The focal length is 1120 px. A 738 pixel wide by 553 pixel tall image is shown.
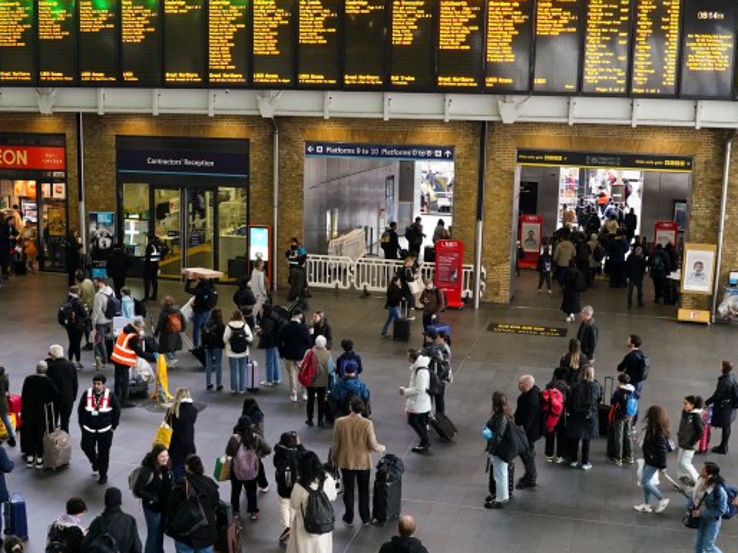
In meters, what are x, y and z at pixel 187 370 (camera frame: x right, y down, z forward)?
(-2.99, 1.54, 18.28)

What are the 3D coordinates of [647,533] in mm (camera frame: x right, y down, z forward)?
(3006, 2788, 12190)

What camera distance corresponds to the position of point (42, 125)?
2668 cm

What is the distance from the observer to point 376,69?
2145 centimetres

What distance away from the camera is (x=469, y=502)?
42.3 feet

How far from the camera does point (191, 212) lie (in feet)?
86.0

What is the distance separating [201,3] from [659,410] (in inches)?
522

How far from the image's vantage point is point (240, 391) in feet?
55.9

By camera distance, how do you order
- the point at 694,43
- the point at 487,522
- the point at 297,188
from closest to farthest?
the point at 487,522 → the point at 694,43 → the point at 297,188

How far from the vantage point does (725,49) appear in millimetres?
20490

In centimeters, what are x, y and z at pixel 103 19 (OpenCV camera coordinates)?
(-530, -513, 2249)

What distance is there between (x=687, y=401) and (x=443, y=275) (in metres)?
11.1

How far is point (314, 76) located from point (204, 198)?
5.63 meters

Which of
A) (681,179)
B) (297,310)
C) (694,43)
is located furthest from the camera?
(681,179)

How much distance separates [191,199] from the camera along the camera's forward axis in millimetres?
26165

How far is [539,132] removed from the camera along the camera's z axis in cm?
2375

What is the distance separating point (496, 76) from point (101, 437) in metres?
11.4

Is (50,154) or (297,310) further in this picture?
(50,154)

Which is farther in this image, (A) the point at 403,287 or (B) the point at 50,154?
(B) the point at 50,154

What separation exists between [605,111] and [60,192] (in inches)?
515

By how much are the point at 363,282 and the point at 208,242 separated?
3.87m

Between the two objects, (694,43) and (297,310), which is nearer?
(297,310)

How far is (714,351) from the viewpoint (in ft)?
67.5
